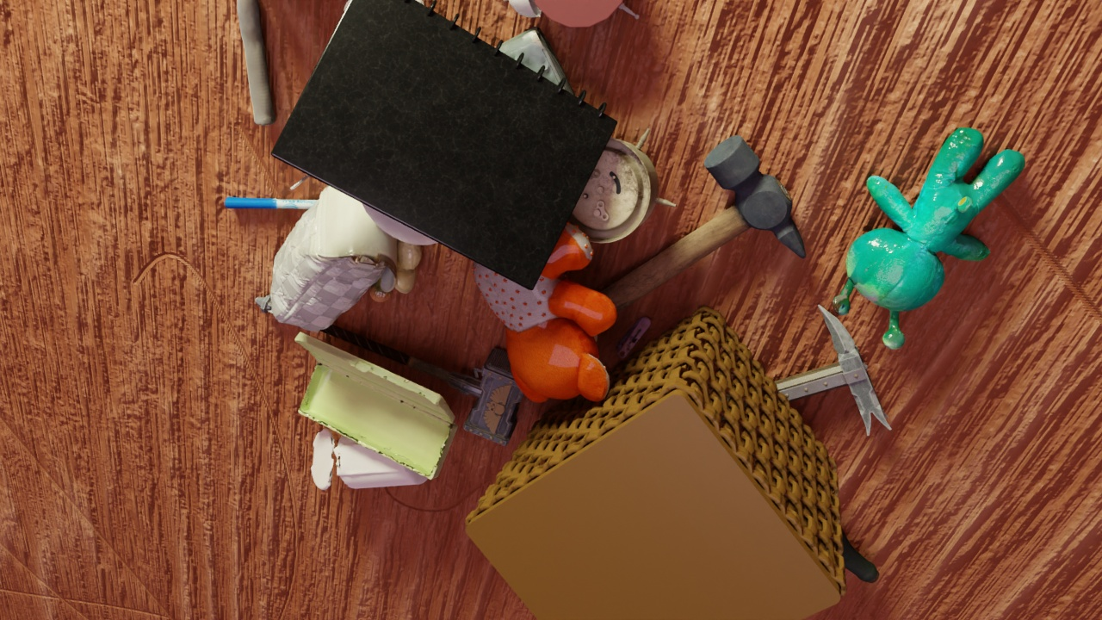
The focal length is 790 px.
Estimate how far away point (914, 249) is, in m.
0.65
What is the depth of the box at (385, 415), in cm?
86.9
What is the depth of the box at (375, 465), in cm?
93.6
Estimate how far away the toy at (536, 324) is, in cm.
74.7
